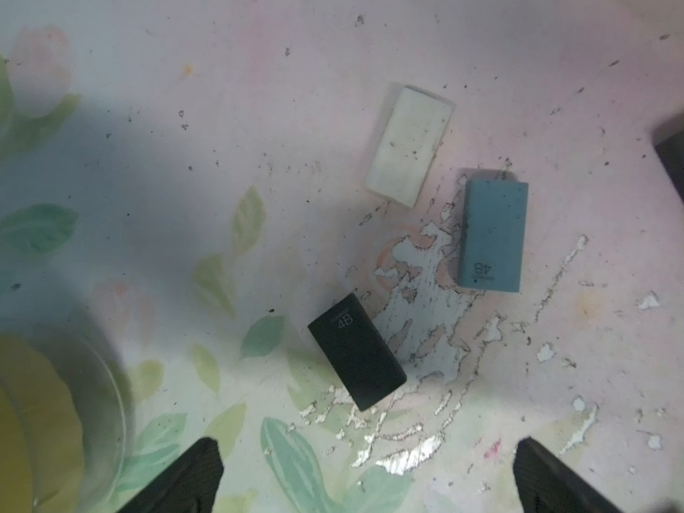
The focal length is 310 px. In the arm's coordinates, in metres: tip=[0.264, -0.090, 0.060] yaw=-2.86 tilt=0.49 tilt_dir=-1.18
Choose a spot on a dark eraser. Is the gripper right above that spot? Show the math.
Dark eraser: at (358, 353)
Spot straight below the gripper: (376, 382)
Error right in the image ≈ -0.008 m
Error up in the image ≈ 0.012 m
Image right, in the arm's axes = (cos(yaw), sin(yaw)) = (cos(-2.86), sin(-2.86)) = (-0.961, -0.278)
Image up, in the arm's axes = (-sin(yaw), cos(yaw)) = (0.278, -0.961)
Move = error right * image right + error up * image up = -0.008 * (-0.961, -0.278) + 0.012 * (0.278, -0.961) = (0.011, -0.009) m
Target = tip + move = (0.264, -0.090) + (0.011, -0.009) = (0.275, -0.099) m
Length of the move = sqrt(0.011^2 + (-0.009)^2) = 0.014 m
Lined up (within 0.02 m)? 0.014 < 0.02, so yes
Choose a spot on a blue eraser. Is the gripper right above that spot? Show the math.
Blue eraser: at (494, 228)
Spot straight below the gripper: (376, 382)
Error right in the image ≈ 0.050 m
Error up in the image ≈ 0.062 m
Image right, in the arm's axes = (cos(yaw), sin(yaw)) = (cos(-2.86), sin(-2.86)) = (-0.961, -0.278)
Image up, in the arm's axes = (-sin(yaw), cos(yaw)) = (0.278, -0.961)
Move = error right * image right + error up * image up = 0.050 * (-0.961, -0.278) + 0.062 * (0.278, -0.961) = (-0.031, -0.073) m
Target = tip + move = (0.264, -0.090) + (-0.031, -0.073) = (0.233, -0.163) m
Length of the move = sqrt((-0.031)^2 + (-0.073)^2) = 0.079 m
Lined up (within 0.02 m)? 0.079 >= 0.02, so no
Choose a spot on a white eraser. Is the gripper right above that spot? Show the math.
White eraser: at (420, 114)
Spot straight below the gripper: (376, 382)
Error right in the image ≈ 0.019 m
Error up in the image ≈ 0.109 m
Image right, in the arm's axes = (cos(yaw), sin(yaw)) = (cos(-2.86), sin(-2.86)) = (-0.961, -0.278)
Image up, in the arm's axes = (-sin(yaw), cos(yaw)) = (0.278, -0.961)
Move = error right * image right + error up * image up = 0.019 * (-0.961, -0.278) + 0.109 * (0.278, -0.961) = (0.012, -0.110) m
Target = tip + move = (0.264, -0.090) + (0.012, -0.110) = (0.276, -0.200) m
Length of the move = sqrt(0.012^2 + (-0.110)^2) = 0.111 m
Lined up (within 0.02 m)? 0.111 >= 0.02, so no
